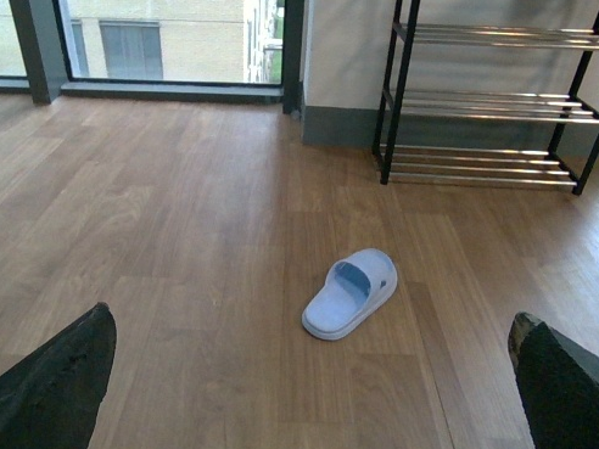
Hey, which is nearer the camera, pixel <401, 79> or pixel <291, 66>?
Pixel <401, 79>.

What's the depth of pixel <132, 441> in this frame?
59.2 cm.

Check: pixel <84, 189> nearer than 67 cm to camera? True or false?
False.

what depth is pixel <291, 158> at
129.9 cm.

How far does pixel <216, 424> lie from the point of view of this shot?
62.4 cm.

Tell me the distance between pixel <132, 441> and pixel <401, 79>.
92.1 cm.

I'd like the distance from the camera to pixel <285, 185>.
116.4 cm.

